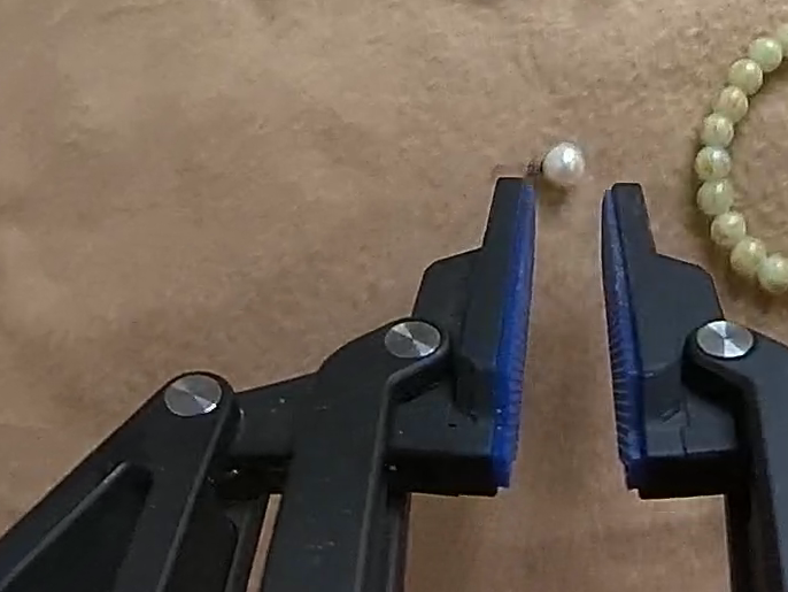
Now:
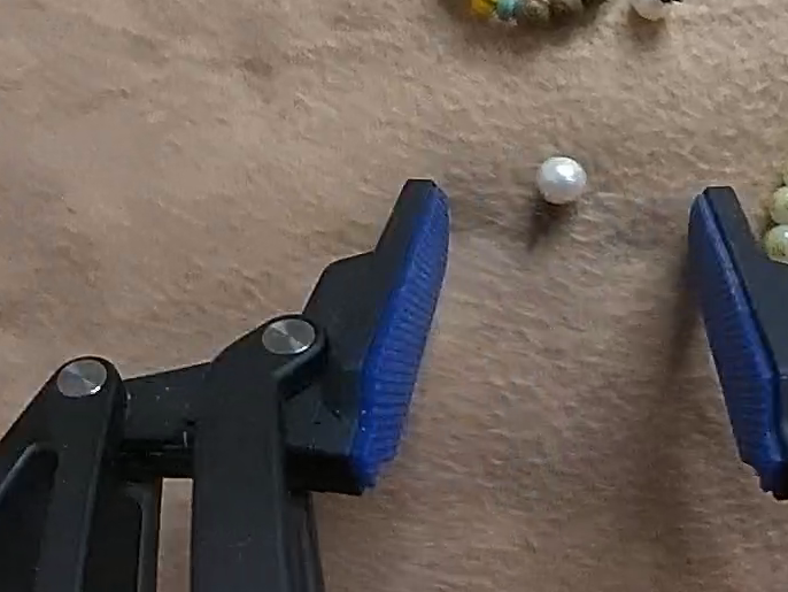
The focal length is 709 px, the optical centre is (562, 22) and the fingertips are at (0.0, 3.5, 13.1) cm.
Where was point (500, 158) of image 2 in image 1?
[470, 73]
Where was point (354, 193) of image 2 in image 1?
[342, 97]
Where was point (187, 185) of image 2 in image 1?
[193, 88]
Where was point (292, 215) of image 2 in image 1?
[286, 114]
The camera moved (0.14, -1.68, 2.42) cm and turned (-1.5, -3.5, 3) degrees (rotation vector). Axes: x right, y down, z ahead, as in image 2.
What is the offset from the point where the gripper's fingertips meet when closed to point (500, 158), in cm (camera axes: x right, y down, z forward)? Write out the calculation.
Same point in image 1: (470, 73)
Lens distortion: small
Corrected for the turn = (470, 73) rotated by (1.5, 3.5, -3) degrees = (516, 58)
Shift in y = 58 - 158 = -100 px
Pixels from centre = 58 - 22 = 36 px
Depth = (focal length · move down - pixels from centre · move ahead) / shift = (709 · (-1.68) - 36 · 2.42) / (-100) = (-1191.12 - 87.12) / (-100) = -1278.24 / (-100) = 12.8 cm
Right of the camera = (x - centre x) · depth / focal length = (500 - 562) · 12.8 / 709 = -1.1 cm
Down from the camera = (y - centre y) · depth / focal length = (158 - 22) · 12.8 / 709 = 2.5 cm
From the fingertips = (right, down, depth) - fingertips = (-1.1, 2.5, 12.8) - (0.0, 3.5, 13.1) = (-1.1, -1.0, -0.3) cm
Is that point where the fingertips would close? yes
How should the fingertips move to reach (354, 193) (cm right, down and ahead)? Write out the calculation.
Same point in image 1: (342, 97)
Lens distortion: small
Corrected for the turn = (342, 97) rotated by (1.5, 3.5, -3) degrees = (393, 87)
Shift in y = 87 - 193 = -106 px
Pixels from centre = 87 - 22 = 65 px
Depth = (focal length · move down - pixels from centre · move ahead) / shift = (709 · (-1.68) - 65 · 2.42) / (-106) = (-1191.12 - 157.3) / (-106) = -1348.42 / (-106) = 12.7 cm
Right of the camera ≈ -3.9 cm
Down from the camera ≈ 3.2 cm
From the fingertips = (right, down, depth) - fingertips = (-3.9, 3.2, 12.7) - (0.0, 3.5, 13.1) = (-3.9, -0.3, -0.4) cm
Is that point where the fingertips would close? maybe
